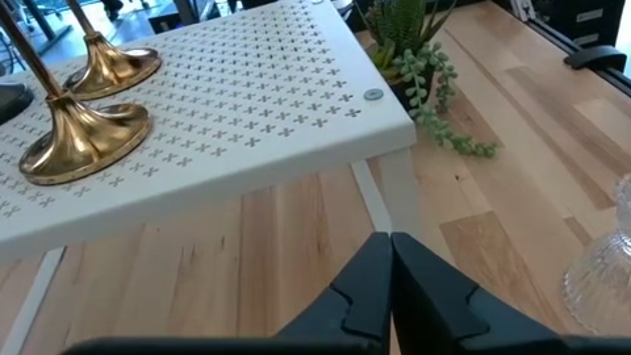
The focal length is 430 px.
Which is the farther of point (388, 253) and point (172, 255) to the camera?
point (172, 255)

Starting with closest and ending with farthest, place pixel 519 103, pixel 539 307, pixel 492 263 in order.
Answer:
pixel 539 307, pixel 492 263, pixel 519 103

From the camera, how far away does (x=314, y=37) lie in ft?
0.965

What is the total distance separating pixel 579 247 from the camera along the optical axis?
0.295 m

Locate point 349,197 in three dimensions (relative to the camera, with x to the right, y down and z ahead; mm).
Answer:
(32, 19, 399)

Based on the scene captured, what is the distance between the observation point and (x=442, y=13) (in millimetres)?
690

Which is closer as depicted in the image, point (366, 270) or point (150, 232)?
point (366, 270)

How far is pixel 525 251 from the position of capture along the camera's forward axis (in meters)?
0.304

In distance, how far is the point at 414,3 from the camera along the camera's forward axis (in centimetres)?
43.2

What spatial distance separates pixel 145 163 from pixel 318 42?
138 mm

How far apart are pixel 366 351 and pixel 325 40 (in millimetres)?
272

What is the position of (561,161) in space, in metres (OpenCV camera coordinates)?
(0.221, -0.015, 0.364)

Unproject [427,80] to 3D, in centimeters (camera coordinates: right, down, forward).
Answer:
(11.5, -9.9, 42.9)

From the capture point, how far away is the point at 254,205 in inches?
16.68

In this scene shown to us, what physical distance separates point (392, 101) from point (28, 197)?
183 millimetres

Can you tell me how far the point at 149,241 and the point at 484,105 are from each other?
0.374m

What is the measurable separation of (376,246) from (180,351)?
63 mm

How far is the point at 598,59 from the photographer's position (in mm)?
459

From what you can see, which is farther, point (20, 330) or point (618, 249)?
point (20, 330)

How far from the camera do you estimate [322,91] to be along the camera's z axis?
0.227m

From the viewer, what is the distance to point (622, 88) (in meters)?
0.420

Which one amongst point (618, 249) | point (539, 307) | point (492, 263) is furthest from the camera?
point (492, 263)

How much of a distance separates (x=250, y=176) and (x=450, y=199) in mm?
227
